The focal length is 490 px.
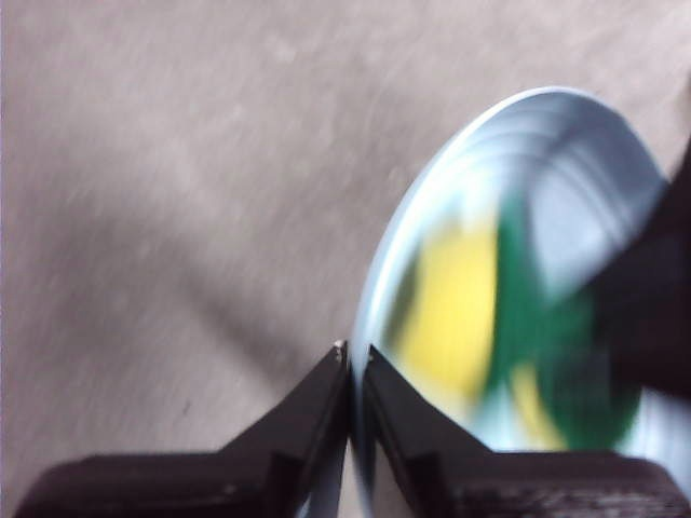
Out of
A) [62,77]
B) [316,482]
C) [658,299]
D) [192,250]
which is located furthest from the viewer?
[62,77]

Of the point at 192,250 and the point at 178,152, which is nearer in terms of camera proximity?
the point at 192,250

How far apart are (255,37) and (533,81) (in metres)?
0.267

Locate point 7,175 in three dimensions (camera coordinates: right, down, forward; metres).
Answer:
(-0.223, -0.055, 0.317)

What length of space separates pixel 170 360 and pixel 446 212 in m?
0.212

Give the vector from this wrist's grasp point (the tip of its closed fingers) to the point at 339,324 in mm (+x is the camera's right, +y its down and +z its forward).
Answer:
(-10, 18, 204)

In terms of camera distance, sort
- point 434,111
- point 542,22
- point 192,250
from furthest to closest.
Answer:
point 542,22, point 434,111, point 192,250

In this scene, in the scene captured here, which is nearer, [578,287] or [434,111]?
[578,287]

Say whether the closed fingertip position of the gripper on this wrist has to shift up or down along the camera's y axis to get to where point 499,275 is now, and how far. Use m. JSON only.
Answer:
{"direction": "up", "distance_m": 0.021}

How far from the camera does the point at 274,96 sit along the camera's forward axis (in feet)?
1.290

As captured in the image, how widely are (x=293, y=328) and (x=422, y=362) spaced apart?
180 mm

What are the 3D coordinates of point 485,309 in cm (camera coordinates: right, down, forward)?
(4.8, 1.8, 17.8)

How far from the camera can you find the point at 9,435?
10.50 inches

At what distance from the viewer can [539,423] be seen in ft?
0.595

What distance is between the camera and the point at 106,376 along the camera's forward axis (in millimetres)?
289

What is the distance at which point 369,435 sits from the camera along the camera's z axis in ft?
0.342

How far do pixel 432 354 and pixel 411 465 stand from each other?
0.314 feet

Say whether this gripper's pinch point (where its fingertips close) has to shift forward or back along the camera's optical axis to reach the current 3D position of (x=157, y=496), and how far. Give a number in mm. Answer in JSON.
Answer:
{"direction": "back", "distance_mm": 81}

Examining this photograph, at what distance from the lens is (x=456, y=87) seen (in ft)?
1.475

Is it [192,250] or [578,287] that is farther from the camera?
[192,250]

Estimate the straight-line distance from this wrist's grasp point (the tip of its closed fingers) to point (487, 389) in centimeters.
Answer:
6.6

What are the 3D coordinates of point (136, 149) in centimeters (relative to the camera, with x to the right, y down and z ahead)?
(-15.3, -7.8, 34.6)

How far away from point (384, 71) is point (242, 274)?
0.748ft

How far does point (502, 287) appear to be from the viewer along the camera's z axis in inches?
7.21

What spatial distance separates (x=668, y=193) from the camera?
17.8 centimetres

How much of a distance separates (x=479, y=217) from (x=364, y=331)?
0.076 meters

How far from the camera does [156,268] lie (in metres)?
0.318
